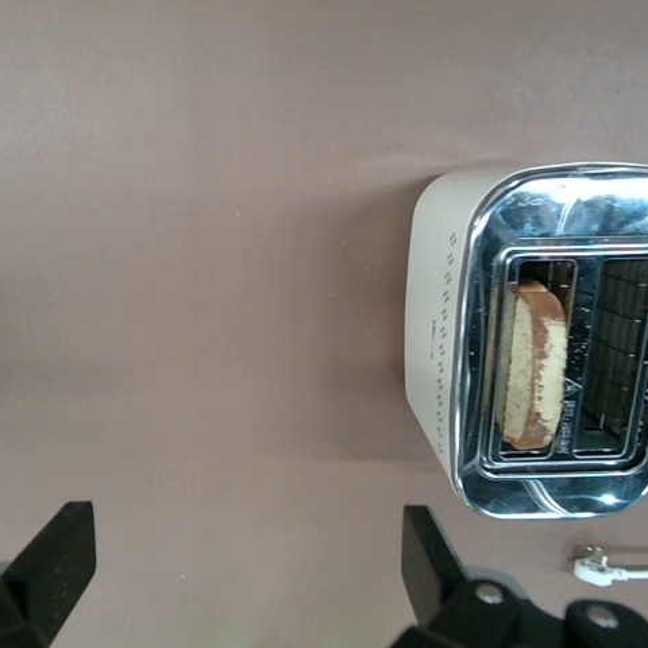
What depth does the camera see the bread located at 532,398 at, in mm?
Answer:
Depth: 320 millimeters.
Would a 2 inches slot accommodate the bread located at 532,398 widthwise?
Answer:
Yes.
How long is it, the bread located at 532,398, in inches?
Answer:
My estimate is 4.3 inches.
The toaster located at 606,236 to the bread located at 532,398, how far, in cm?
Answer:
It comes to 10.9 centimeters.
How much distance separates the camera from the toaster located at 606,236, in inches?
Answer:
Depth: 12.4 inches.
